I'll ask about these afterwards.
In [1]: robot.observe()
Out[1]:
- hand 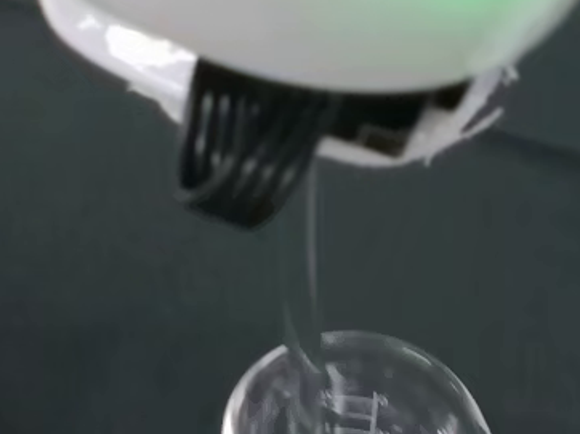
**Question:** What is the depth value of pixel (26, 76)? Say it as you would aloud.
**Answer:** fifty-two centimetres

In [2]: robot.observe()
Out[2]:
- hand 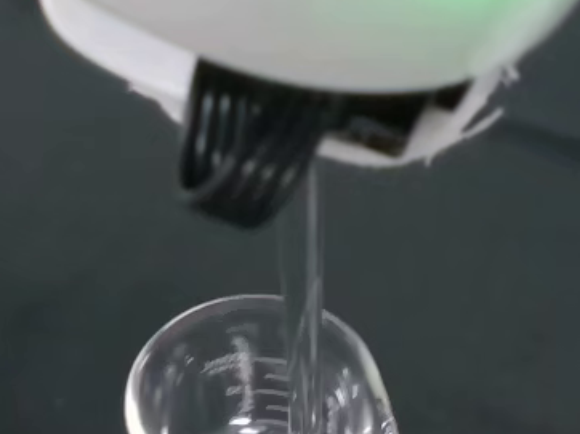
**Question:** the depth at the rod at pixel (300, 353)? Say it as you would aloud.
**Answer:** twenty-eight centimetres

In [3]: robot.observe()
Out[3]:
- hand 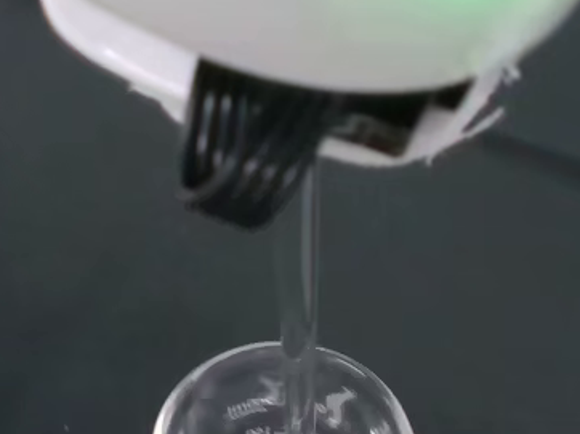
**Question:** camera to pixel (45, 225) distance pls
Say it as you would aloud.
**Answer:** forty-two centimetres

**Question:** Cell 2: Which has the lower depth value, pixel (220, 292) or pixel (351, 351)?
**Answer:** pixel (351, 351)

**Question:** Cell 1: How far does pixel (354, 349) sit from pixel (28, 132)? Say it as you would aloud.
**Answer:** twenty-seven centimetres

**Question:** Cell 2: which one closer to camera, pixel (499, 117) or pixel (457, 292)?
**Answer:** pixel (457, 292)

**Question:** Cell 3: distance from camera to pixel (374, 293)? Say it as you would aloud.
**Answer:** forty centimetres

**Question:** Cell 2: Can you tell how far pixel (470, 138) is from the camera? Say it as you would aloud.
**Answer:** forty-six centimetres

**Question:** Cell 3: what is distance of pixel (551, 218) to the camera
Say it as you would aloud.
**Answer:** forty-three centimetres

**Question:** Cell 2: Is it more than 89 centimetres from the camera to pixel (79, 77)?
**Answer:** nope

